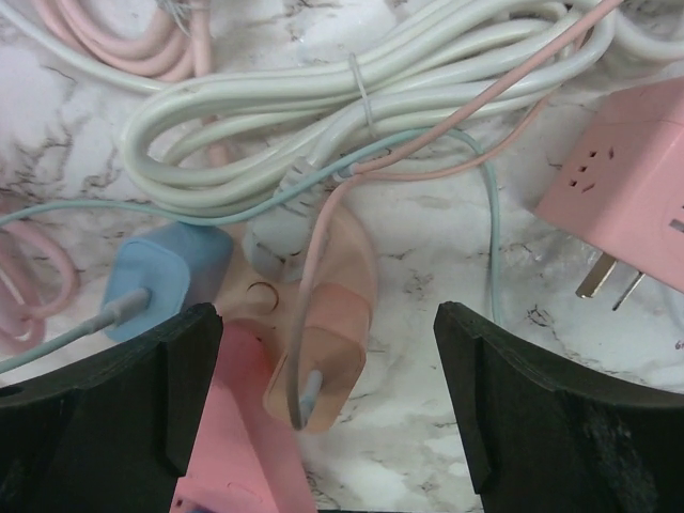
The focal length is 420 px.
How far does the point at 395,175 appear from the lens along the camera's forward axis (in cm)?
19.2

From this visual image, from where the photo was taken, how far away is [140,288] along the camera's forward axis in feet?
0.470

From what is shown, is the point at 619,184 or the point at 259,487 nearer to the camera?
the point at 619,184

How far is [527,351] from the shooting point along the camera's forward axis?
0.317ft

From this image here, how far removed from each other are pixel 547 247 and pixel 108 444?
0.187m

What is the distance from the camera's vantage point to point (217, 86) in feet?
0.491

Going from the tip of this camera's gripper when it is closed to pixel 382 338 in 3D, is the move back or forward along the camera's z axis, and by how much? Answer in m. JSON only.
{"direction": "forward", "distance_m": 0.068}

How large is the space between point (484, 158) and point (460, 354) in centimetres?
10.0

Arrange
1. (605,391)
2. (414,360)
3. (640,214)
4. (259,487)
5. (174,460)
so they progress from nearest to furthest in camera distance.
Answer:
1. (605,391)
2. (174,460)
3. (640,214)
4. (259,487)
5. (414,360)

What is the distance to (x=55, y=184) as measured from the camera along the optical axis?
0.701 feet

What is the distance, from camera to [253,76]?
0.153m

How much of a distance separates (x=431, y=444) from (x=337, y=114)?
18.2cm

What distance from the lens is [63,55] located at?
7.29 inches

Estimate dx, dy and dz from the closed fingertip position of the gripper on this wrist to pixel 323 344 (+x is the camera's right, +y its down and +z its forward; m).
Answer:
(-0.001, 0.010, -0.002)

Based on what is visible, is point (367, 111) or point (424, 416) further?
point (424, 416)

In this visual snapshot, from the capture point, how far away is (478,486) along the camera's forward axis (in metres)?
0.112

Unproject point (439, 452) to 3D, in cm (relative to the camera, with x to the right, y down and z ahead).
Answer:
(5.3, 10.8, 23.2)

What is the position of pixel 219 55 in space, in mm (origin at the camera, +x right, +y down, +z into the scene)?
(-57, -92, 189)

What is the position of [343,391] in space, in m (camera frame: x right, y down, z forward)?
(0.000, 0.047, 0.150)

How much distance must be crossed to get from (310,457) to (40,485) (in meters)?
0.198

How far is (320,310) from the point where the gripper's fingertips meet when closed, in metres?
0.007

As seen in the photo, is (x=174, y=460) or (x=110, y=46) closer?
(x=174, y=460)

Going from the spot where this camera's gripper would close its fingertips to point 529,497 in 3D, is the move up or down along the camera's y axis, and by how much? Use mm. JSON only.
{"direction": "down", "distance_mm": 27}

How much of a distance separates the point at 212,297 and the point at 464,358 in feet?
0.337

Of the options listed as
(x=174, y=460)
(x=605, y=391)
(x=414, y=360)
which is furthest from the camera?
(x=414, y=360)

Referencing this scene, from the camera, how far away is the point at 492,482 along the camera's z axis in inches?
4.00

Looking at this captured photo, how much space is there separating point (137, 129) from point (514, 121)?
154 millimetres
